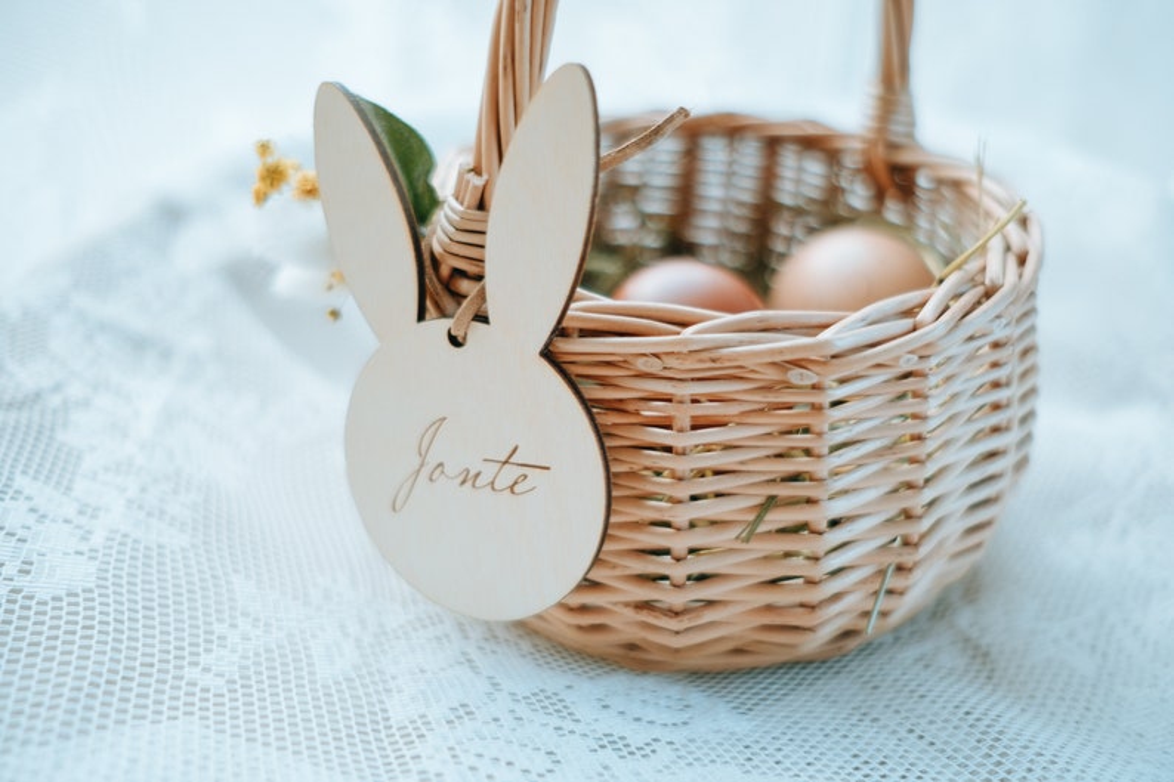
The bunny ear at <544, 210> is approximately 25 mm in width.
Of the green leaf and the bunny ear at <544, 210>, the camera is farther from the green leaf.
The maximum extent of the natural wood cutout is roughly 143 mm.
A ruler laid along the bunny ear at <544, 210> would read about 71 mm.
At its longest, the brown egg at <849, 269> measures roughly 53 mm.
